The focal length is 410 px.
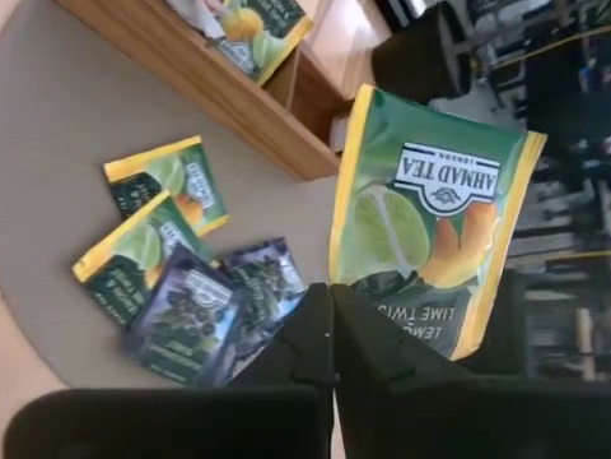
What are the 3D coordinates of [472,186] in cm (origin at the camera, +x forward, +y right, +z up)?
(12.3, 4.9, 1.2)

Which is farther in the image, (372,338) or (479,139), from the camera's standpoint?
(479,139)

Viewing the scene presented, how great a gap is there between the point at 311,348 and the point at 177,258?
20.7 centimetres

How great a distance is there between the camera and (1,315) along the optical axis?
190 mm

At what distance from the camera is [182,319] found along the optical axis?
25.3 cm

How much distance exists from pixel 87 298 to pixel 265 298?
4.85 inches

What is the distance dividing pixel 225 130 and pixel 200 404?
1.007ft

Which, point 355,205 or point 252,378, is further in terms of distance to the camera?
point 355,205

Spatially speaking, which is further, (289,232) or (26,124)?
(289,232)

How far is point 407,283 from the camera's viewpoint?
0.392 ft

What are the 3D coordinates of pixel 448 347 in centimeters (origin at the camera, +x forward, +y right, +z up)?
(12.8, 4.4, -3.6)

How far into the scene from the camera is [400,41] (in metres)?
0.514

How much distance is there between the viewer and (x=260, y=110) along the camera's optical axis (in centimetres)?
29.8

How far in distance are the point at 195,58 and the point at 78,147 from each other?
90 mm

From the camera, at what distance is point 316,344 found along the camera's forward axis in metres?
0.071

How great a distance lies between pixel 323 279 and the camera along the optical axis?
39.9cm

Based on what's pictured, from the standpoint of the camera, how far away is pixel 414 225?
0.118 metres

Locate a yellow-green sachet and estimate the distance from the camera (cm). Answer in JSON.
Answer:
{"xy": [432, 218], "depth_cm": 12.0}
